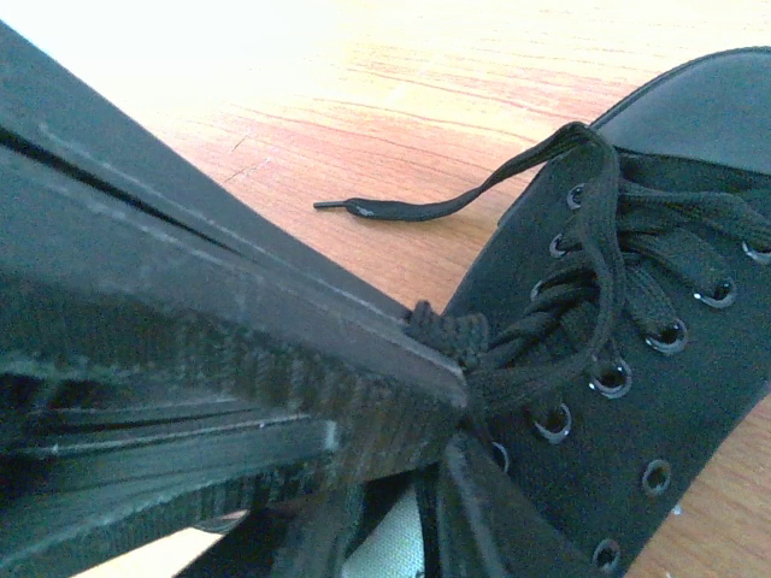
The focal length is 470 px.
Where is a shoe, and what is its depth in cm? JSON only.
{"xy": [617, 288], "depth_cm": 10.6}
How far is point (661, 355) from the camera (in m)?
0.102
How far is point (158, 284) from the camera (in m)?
0.040
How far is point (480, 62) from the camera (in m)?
0.232
